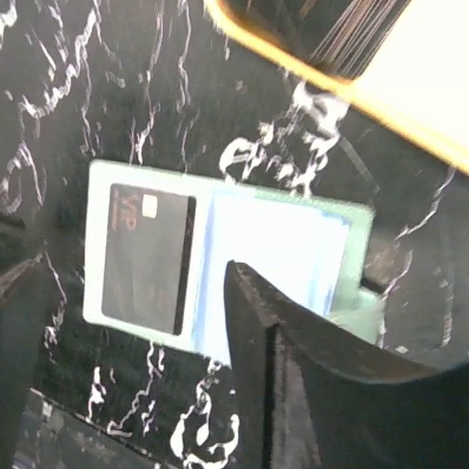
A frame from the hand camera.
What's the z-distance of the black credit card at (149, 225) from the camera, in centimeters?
29.6 centimeters
